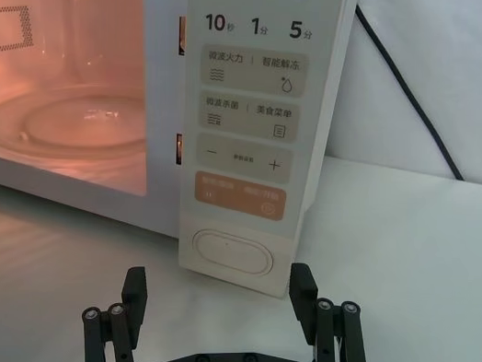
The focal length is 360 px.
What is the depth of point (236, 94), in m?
0.202
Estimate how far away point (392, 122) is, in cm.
45.0
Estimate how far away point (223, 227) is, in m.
0.243
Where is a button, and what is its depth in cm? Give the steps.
Location: (231, 253)
Endpoints: (193, 240), (272, 264)
Apparent size = sqrt((272 - 193)**2 + (264 - 240)**2) = 83 px
Actual size ~ 5.7 cm
Distance = focal length * actual size / apparent size = 360 * 5.7 / 83 = 24.7 cm
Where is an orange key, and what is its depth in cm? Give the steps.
Location: (241, 197)
Endpoints: (195, 185), (283, 206)
Apparent size = sqrt((283 - 195)**2 + (206 - 185)**2) = 90 px
Actual size ~ 5.8 cm
Distance = focal length * actual size / apparent size = 360 * 5.8 / 90 = 23.2 cm
